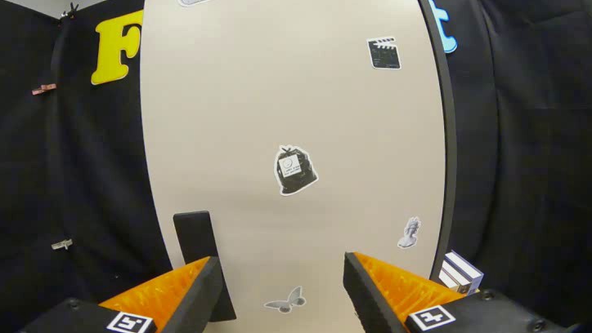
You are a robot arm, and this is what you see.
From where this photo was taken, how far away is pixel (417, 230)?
32.9 centimeters

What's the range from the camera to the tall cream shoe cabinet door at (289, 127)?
26.0 centimeters

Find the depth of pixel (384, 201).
30.5 centimeters

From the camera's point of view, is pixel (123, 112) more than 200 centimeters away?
no

